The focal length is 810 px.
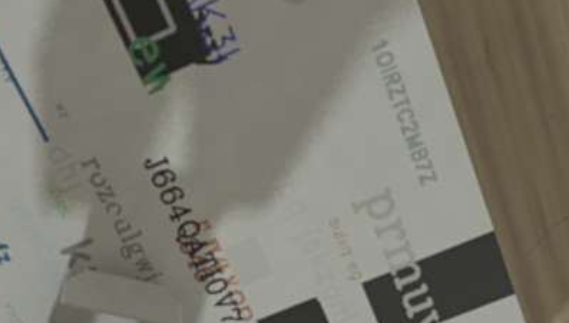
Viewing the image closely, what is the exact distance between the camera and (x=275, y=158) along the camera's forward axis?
0.365ft

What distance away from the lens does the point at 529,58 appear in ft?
0.455

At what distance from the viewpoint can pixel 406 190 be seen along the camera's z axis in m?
0.116

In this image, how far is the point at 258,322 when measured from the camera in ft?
0.391

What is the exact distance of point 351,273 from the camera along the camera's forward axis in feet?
0.389

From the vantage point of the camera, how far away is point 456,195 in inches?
4.61

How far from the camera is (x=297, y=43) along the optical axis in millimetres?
107

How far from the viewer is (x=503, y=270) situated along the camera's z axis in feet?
0.400

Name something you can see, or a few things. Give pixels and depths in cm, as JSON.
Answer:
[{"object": "book", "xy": [6, 144], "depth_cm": 10.5}]
